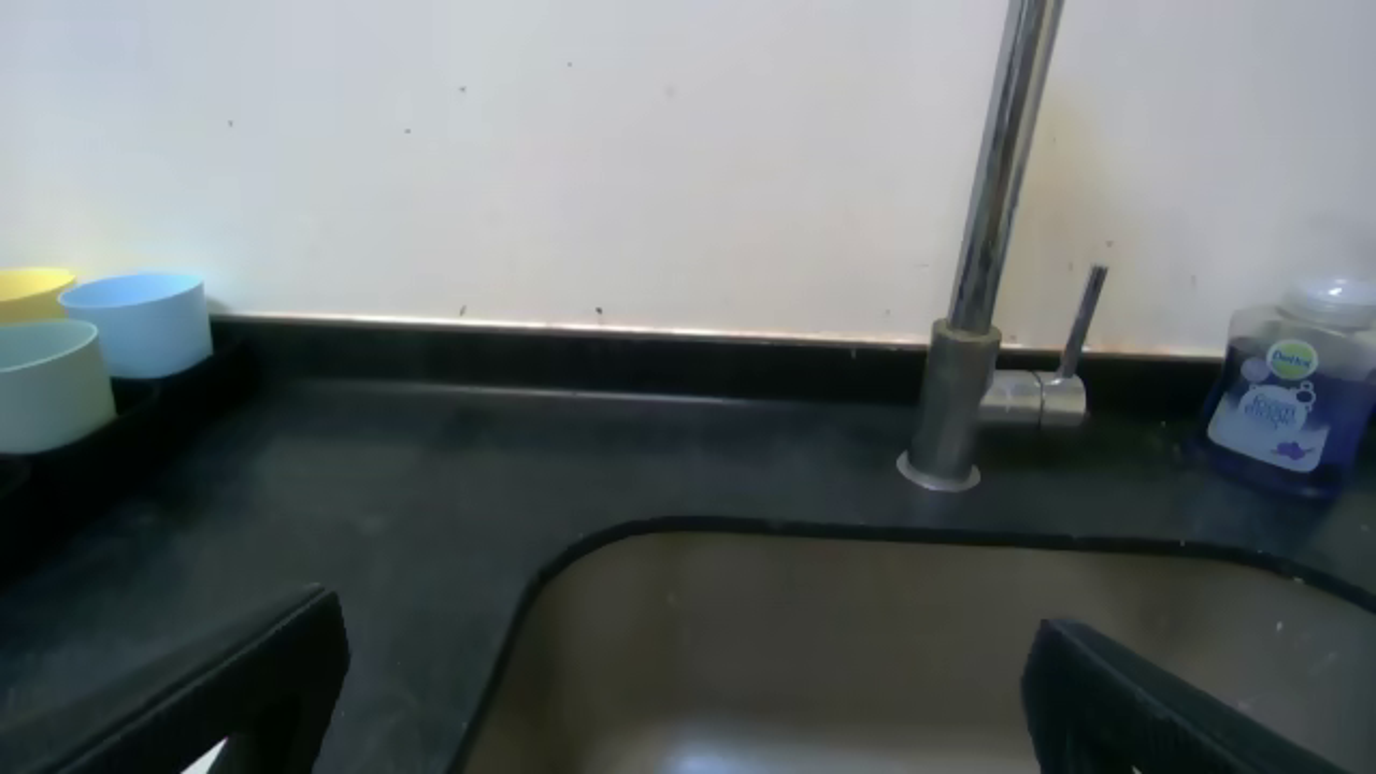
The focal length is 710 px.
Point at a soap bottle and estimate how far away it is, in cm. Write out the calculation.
Pixel: (1286, 409)
Endpoints: (1265, 487), (1328, 277)
Apparent span = √((1328 - 1265)² + (487 - 277)²) = 219 px
Physical span ≈ 12.7 cm
Distance = focal length × physical span / apparent span = 710 × 12.7 / 219 = 41.2 cm
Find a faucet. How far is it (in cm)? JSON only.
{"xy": [972, 394], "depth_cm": 39.4}
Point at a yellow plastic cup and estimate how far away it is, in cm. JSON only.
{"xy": [35, 293], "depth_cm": 46.5}
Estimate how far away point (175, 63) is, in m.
0.466
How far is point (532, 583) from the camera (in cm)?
34.1
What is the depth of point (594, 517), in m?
0.396
